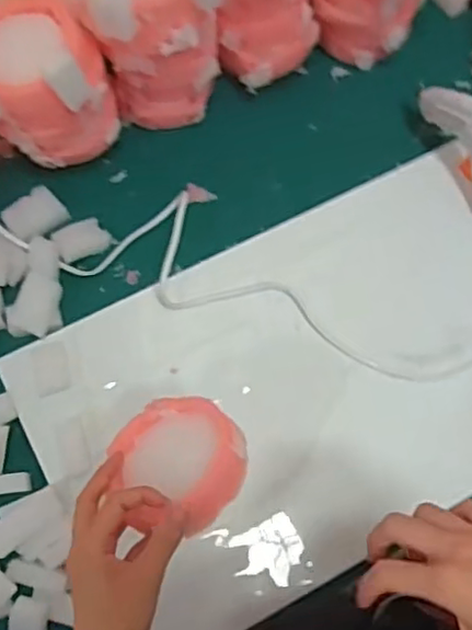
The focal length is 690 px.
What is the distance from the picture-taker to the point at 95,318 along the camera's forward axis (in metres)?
0.617

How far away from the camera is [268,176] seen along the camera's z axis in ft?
2.317

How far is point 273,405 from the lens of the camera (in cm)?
61.8

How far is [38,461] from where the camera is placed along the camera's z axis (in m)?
0.584

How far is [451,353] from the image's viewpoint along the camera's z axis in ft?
2.064

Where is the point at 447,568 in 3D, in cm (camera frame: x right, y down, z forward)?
(11.0, 13.2, 35.8)

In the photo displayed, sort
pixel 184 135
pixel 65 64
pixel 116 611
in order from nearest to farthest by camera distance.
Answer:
pixel 116 611, pixel 65 64, pixel 184 135

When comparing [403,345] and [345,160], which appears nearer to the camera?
[403,345]

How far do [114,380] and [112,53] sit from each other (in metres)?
0.287

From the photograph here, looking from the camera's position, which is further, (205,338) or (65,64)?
(205,338)

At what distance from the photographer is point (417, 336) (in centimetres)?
63.4

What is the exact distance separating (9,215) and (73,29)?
0.579 feet

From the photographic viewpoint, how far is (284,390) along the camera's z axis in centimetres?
62.1

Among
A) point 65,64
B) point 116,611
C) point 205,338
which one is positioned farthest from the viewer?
point 205,338

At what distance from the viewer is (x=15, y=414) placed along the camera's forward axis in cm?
59.8

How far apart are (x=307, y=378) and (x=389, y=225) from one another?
0.168m

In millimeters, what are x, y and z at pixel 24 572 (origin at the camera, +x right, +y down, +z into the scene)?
(-168, 204, 543)

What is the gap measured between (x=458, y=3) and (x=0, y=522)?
2.280 feet

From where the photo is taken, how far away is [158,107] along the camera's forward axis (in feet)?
2.260

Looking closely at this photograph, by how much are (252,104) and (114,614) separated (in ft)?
1.659

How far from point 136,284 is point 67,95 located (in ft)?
0.592

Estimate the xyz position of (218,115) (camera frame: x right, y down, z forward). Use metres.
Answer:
(-0.018, -0.202, 0.704)
